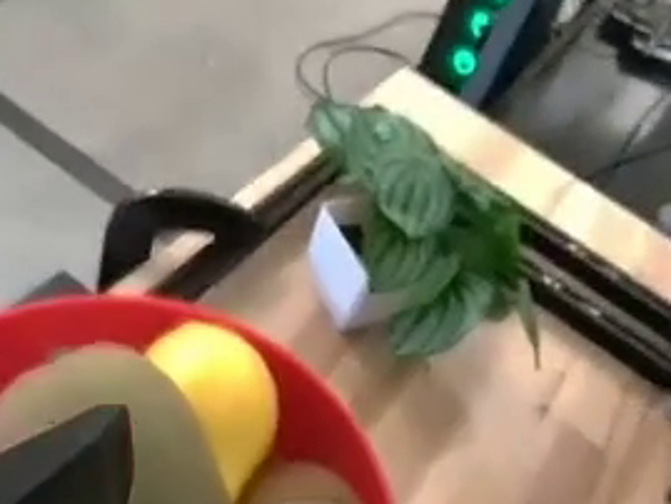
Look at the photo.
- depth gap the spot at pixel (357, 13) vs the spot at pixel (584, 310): 1.90 metres.
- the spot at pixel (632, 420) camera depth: 0.57 metres.
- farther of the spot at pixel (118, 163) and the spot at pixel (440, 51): The spot at pixel (440, 51).
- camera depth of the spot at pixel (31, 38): 1.96 metres.
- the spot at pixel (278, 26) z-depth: 2.34 metres.
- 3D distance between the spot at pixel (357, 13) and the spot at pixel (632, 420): 2.13 metres.
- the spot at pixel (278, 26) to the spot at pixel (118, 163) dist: 0.79 metres.
